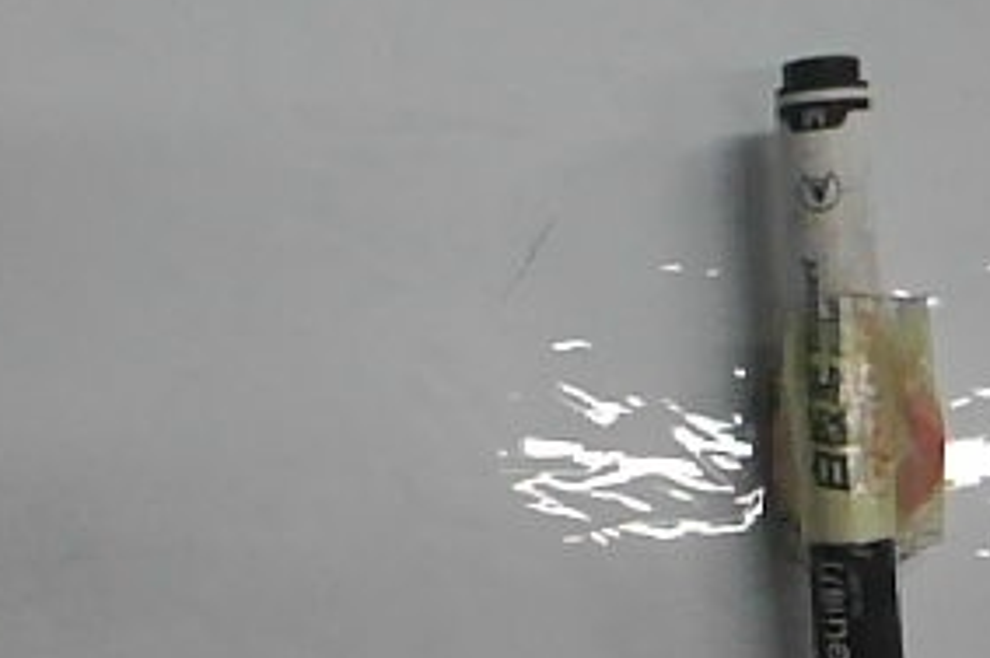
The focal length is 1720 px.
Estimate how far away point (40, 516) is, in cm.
30.3
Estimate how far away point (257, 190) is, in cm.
30.4
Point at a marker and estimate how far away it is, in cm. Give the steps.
Pixel: (820, 92)
Edges: (808, 468), (891, 462)
Span in the image = √((891 - 808)² + (468 - 462)²) = 83 px
Actual span ≈ 1.4 cm
Depth = focal length × actual span / span in the image = 1720 × 1.4 / 83 = 29.0 cm
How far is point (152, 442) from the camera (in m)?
0.303
